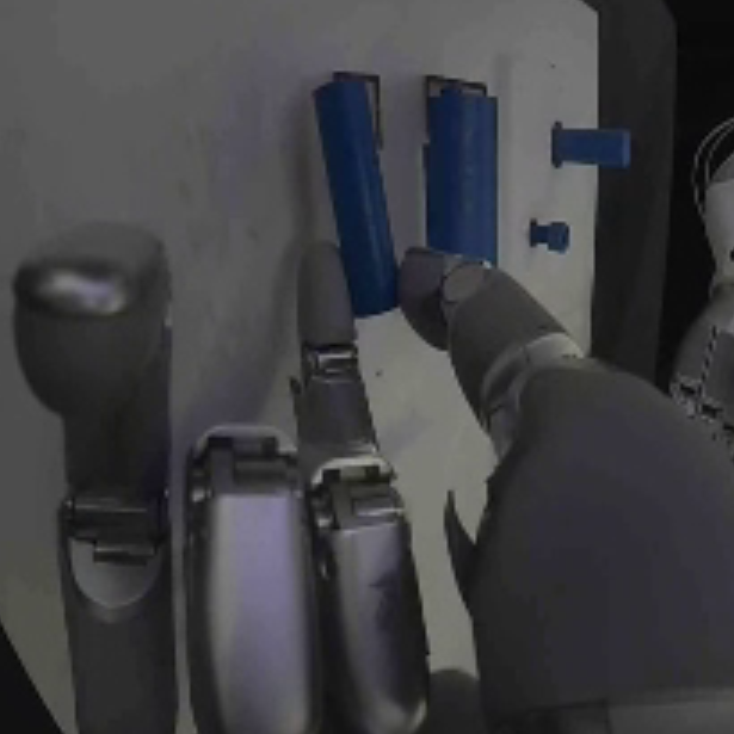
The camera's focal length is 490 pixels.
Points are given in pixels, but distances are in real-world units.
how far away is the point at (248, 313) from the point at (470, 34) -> 14.0 cm
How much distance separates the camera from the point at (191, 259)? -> 12.1 cm
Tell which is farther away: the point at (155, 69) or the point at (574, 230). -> The point at (574, 230)
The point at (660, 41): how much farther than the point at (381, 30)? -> 30.3 cm
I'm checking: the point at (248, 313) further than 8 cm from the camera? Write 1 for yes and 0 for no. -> 1
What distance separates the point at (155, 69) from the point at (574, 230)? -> 27.0 cm
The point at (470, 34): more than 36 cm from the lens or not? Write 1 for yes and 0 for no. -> 0
